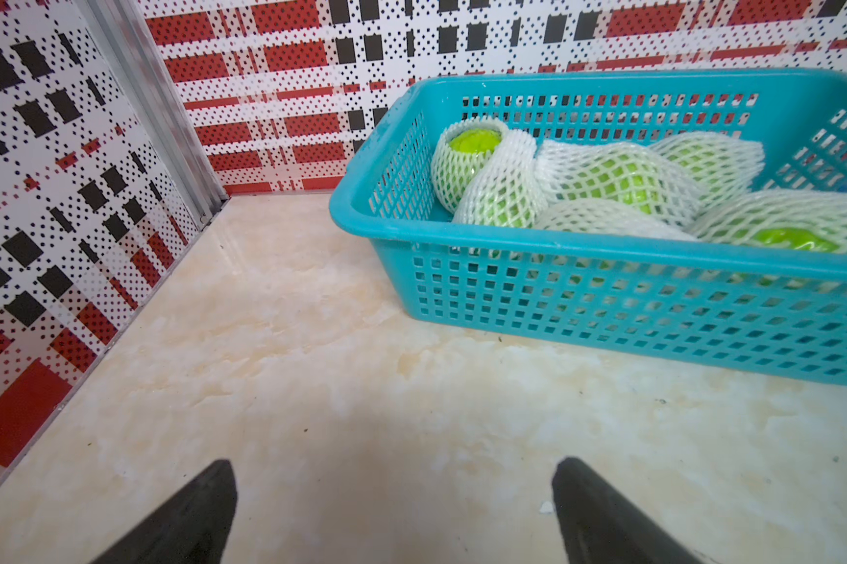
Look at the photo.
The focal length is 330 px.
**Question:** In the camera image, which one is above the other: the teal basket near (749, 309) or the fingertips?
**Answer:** the teal basket near (749, 309)

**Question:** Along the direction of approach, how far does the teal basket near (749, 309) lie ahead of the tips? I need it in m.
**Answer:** 0.076 m

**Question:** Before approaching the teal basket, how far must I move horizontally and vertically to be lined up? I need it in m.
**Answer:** right: 0.172 m; up: 0.008 m

